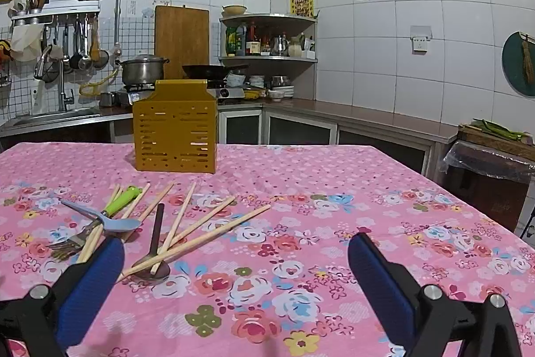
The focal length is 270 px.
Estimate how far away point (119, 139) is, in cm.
124.4
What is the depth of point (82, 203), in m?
0.349
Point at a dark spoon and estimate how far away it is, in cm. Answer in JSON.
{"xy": [155, 240], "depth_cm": 27.5}
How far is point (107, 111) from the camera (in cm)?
129.0
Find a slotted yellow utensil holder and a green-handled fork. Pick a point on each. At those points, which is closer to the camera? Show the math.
Slotted yellow utensil holder: pixel (174, 132), depth ~ 47.6 cm
Green-handled fork: pixel (93, 226), depth ~ 28.3 cm
Comparison: 28.3 < 47.6
Closer: green-handled fork
